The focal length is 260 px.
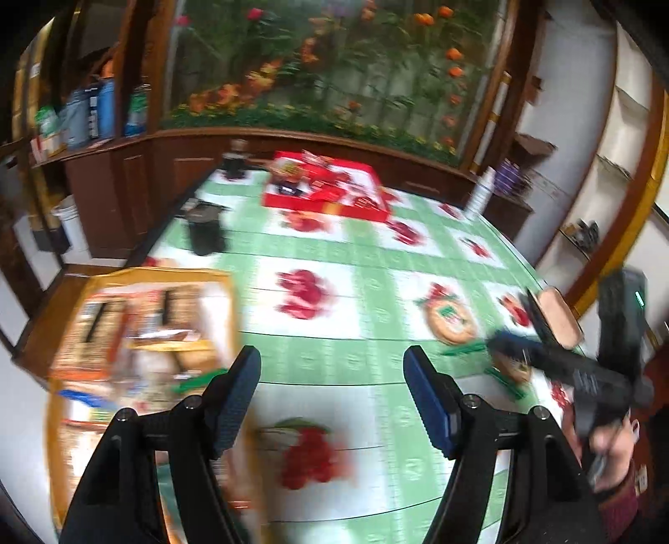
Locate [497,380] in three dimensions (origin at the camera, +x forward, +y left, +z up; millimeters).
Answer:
(280, -225, -135)

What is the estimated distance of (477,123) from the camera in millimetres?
1155

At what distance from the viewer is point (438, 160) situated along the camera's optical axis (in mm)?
1319

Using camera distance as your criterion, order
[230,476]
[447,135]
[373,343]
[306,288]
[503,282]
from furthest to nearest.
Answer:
[447,135], [503,282], [306,288], [373,343], [230,476]

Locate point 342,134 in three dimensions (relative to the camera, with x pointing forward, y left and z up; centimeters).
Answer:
(119.3, -4.9, 77.0)

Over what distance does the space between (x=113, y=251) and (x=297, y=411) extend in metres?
1.686

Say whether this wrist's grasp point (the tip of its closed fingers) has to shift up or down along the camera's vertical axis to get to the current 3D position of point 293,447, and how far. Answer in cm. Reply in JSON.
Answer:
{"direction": "down", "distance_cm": 11.1}

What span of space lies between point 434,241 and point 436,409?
0.499 meters

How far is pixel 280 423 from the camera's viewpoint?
204 millimetres

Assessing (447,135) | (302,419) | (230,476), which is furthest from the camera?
(447,135)

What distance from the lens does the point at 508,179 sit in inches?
48.88

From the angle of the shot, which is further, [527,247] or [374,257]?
[527,247]

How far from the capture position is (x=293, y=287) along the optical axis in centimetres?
33.5

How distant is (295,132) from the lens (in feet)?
3.767

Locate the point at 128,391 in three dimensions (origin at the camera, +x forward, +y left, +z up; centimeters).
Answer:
(13.3, 15.2, -8.2)

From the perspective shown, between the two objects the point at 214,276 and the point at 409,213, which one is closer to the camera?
the point at 214,276

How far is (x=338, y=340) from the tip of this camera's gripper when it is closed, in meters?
0.162

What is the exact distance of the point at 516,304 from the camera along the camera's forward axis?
422mm

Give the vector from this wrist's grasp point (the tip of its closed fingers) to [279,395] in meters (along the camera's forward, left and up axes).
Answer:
(0.095, 0.050, -0.075)

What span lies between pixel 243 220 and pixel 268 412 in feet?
1.094

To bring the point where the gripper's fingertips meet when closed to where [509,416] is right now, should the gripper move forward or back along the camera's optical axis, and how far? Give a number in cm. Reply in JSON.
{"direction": "back", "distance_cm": 6.4}

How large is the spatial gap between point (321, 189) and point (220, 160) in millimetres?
946

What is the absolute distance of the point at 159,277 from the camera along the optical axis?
24.1 centimetres

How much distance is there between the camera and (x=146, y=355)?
0.548 ft

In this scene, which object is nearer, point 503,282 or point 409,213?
point 503,282

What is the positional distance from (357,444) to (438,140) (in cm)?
157.0

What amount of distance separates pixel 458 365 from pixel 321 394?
0.182 meters
